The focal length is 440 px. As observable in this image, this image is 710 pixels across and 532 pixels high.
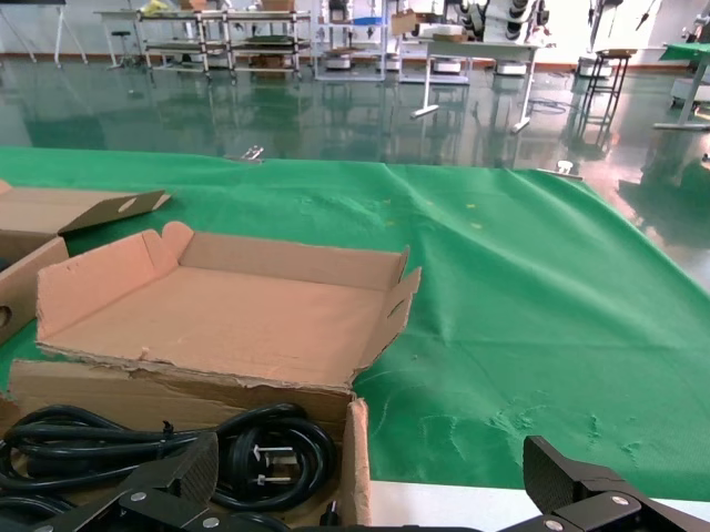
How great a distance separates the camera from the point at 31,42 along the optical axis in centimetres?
523.9

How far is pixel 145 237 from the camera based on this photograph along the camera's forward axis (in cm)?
41.5

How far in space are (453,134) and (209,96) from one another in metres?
2.421

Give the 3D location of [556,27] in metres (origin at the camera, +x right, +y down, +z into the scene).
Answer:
(1.920, -2.328, 4.146)

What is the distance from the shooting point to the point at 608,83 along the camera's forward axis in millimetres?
4235

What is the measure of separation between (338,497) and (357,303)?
7.06 inches

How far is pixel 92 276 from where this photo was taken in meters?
0.353

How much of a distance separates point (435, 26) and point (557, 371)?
3057mm

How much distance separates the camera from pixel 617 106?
12.131 ft

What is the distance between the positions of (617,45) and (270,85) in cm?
329.7

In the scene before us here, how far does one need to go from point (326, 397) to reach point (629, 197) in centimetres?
256.1

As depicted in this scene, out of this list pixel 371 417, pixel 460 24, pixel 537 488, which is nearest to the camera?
pixel 537 488

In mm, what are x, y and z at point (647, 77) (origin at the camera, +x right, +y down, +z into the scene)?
(3051, -2014, 4519)

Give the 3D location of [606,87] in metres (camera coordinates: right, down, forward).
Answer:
(2.431, -1.772, 4.198)

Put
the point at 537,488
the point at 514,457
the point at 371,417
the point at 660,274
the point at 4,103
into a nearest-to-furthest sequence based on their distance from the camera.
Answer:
the point at 537,488
the point at 514,457
the point at 371,417
the point at 660,274
the point at 4,103

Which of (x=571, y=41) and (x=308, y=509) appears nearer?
(x=308, y=509)

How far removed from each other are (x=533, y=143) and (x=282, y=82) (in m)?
2.712

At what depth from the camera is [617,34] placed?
387.4cm

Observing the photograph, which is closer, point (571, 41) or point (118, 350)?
point (118, 350)

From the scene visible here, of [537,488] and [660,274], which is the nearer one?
[537,488]

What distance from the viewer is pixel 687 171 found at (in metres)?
2.585

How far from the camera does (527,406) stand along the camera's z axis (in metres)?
0.302

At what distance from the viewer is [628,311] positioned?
0.388 m
